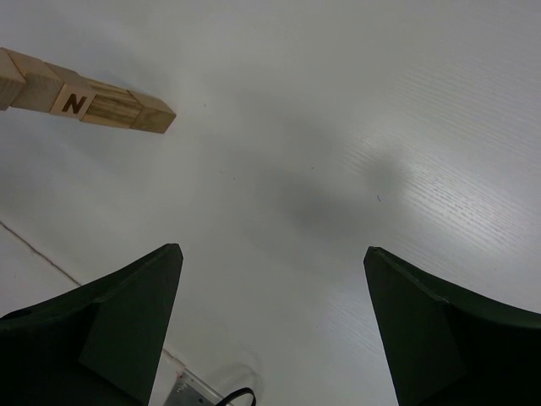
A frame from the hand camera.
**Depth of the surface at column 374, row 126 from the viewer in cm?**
Approximately 32.8 cm

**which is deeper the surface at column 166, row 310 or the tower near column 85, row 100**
The tower near column 85, row 100

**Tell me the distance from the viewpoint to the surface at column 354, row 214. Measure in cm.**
Approximately 34.3 cm

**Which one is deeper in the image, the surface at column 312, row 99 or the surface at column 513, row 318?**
The surface at column 312, row 99

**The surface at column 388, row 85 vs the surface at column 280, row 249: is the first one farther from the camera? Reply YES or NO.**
NO

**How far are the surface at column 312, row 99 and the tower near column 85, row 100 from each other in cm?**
Approximately 21.0 cm

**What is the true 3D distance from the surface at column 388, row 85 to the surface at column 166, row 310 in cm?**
Approximately 28.9 cm

